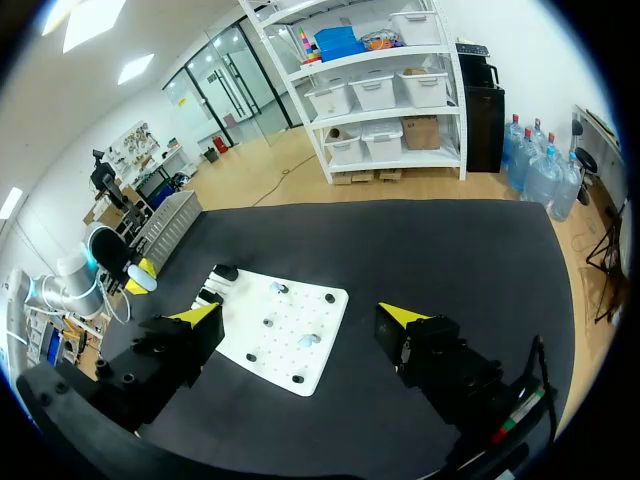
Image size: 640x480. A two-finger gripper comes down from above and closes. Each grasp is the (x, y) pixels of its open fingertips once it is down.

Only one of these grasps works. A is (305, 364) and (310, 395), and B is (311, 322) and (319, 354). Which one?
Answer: B

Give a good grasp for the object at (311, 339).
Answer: [[306, 329], [310, 351]]

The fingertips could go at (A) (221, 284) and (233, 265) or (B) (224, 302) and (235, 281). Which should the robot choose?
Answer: A

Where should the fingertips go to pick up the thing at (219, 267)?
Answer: [[216, 285], [234, 262]]

